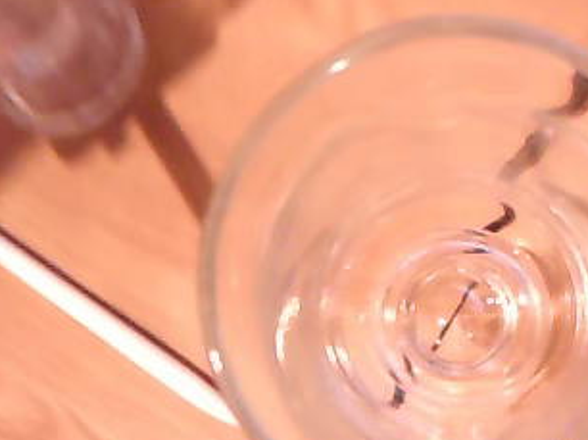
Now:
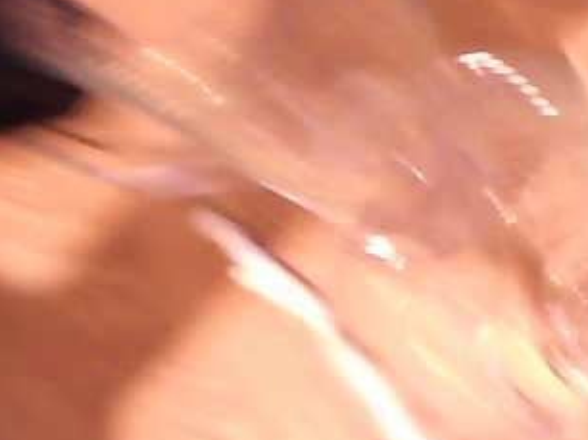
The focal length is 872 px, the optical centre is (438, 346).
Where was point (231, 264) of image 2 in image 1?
out of view
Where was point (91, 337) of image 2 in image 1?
out of view
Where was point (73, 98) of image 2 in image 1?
moved
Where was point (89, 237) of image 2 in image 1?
out of view
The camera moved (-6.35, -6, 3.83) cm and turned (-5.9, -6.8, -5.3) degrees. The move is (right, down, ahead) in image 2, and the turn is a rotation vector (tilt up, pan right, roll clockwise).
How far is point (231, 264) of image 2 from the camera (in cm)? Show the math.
In image 1: out of view, so can't triangulate
Depth by eye ≈ 27.4 cm
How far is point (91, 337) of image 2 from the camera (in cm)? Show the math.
In image 1: out of view, so can't triangulate
Depth by eye ≈ 29.5 cm
